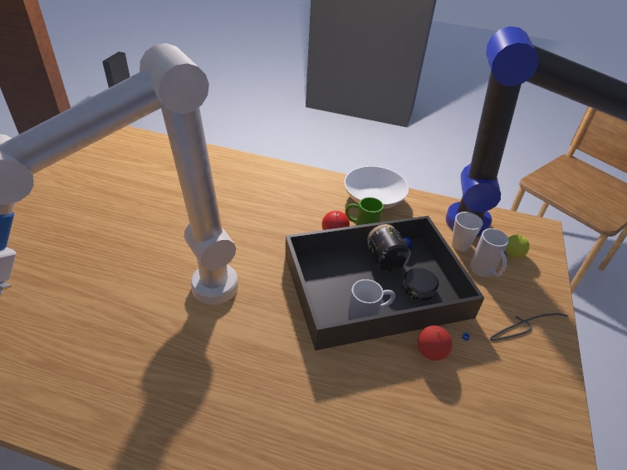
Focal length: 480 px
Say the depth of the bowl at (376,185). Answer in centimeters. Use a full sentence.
In this image, the depth of the bowl at (376,185) is roughly 151 cm.

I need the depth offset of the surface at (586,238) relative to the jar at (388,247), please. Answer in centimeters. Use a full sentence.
The depth of the surface at (586,238) minus the depth of the jar at (388,247) comes out to 137 cm.

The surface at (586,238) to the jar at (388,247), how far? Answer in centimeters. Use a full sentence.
Measured point to point, the surface at (586,238) and the jar at (388,247) are 187 cm apart.

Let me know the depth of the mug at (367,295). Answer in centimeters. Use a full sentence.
The distance from the camera to the mug at (367,295) is 113 cm.

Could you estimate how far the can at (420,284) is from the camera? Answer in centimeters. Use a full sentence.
In camera coordinates, the can at (420,284) has a depth of 116 cm.

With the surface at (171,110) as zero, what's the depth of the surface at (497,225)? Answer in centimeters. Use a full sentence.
The surface at (497,225) is more remote from the camera than the surface at (171,110) by 63 cm.

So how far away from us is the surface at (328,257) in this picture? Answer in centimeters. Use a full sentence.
The picture puts the surface at (328,257) at a depth of 127 cm.

